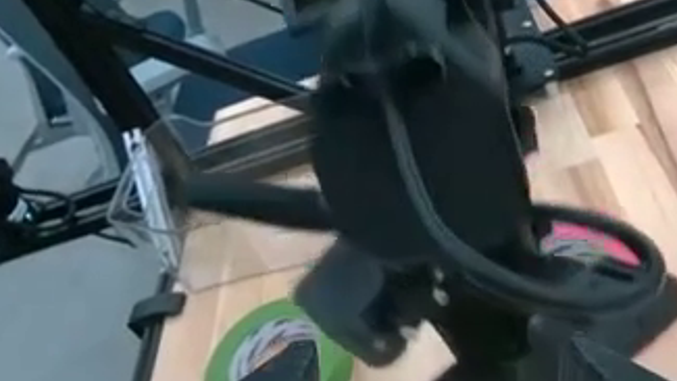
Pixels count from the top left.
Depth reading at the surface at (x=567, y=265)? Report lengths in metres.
roughly 0.259 m
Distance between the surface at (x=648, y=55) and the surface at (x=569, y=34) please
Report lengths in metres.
roughly 0.085 m
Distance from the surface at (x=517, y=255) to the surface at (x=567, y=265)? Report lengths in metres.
roughly 0.026 m
